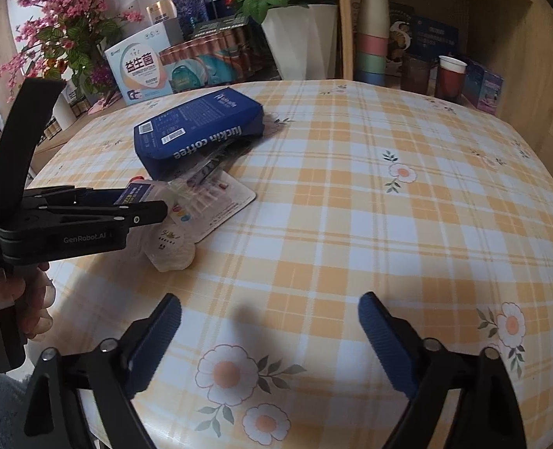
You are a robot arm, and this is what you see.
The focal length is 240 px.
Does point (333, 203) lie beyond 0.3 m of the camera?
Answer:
No.
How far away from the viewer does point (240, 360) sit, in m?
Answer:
0.127 m.
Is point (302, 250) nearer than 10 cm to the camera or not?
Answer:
No.
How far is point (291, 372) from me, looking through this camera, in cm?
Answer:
12.0 cm.
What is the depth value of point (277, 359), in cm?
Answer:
12.6 cm.
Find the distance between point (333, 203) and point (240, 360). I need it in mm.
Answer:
140 mm.
